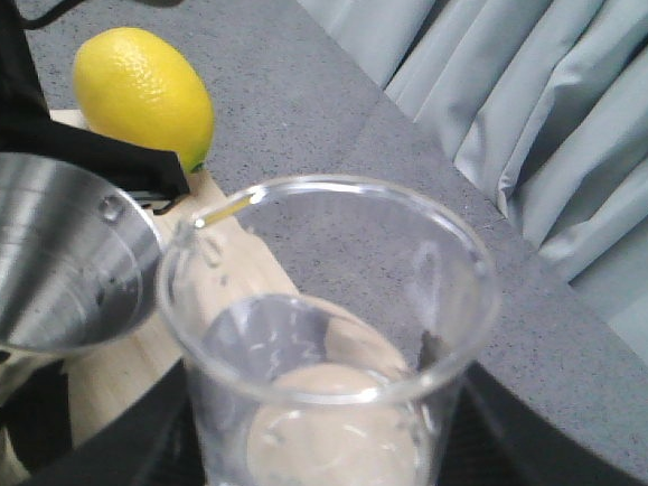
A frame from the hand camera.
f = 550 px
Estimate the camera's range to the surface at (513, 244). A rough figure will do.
Its depth is about 52cm.
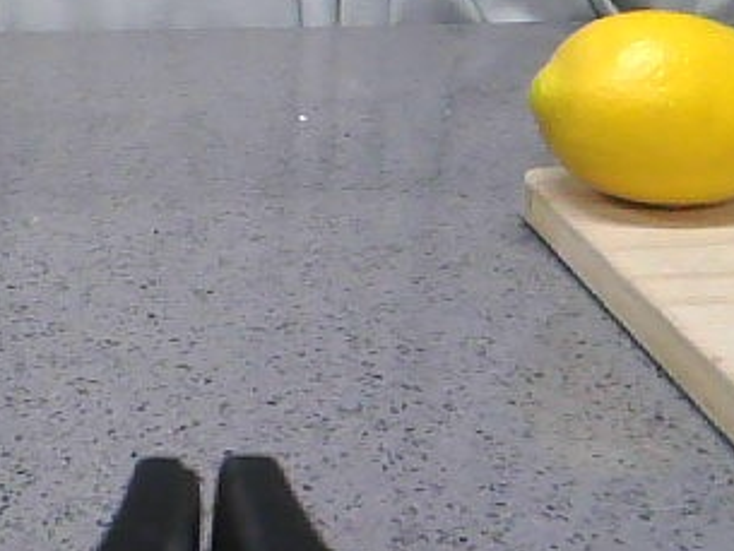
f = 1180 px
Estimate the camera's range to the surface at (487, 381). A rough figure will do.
Its depth is about 34cm.
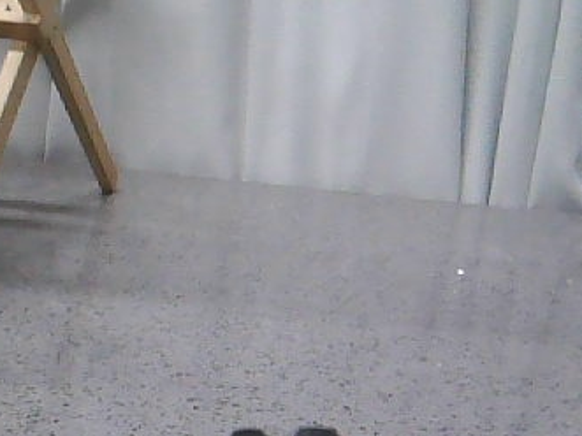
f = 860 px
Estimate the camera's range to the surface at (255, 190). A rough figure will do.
Its depth is about 74cm.
